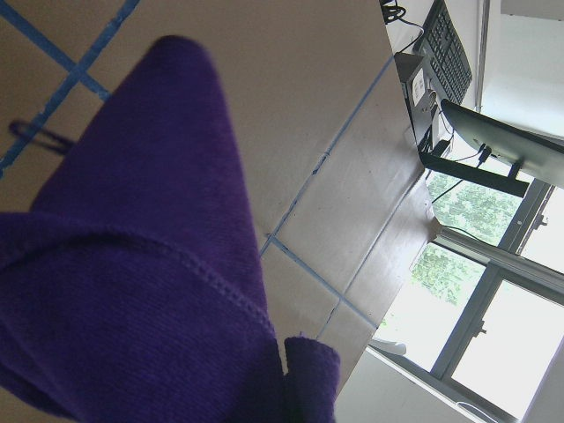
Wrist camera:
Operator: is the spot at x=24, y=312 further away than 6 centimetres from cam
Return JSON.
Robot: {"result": true}
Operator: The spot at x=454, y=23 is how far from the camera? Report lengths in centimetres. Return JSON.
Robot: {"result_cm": 110.9}
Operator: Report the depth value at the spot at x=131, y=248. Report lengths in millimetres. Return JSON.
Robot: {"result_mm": 124}
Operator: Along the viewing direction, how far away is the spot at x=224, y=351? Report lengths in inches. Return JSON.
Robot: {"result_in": 5.1}
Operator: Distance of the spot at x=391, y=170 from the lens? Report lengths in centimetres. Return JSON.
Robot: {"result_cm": 94.7}
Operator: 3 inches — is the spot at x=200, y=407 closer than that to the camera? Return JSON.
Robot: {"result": false}
